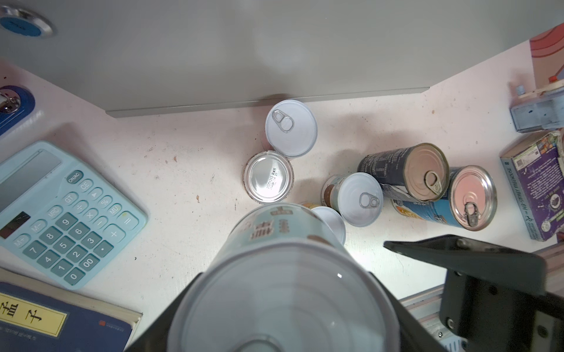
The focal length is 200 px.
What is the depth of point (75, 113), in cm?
26.6
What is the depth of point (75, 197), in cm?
24.3
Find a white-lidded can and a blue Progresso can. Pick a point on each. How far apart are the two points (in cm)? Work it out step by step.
White-lidded can: at (290, 125), depth ≈ 27.0 cm
Blue Progresso can: at (467, 207), depth ≈ 27.5 cm
Difference across the image ≈ 26.8 cm
Depth difference = 27.5 − 27.0 = 0.5 cm
Straight-line distance = √(difference across the image² + depth difference²) = √(26.8² + 0.5²) = 26.8 cm
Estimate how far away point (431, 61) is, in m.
0.263
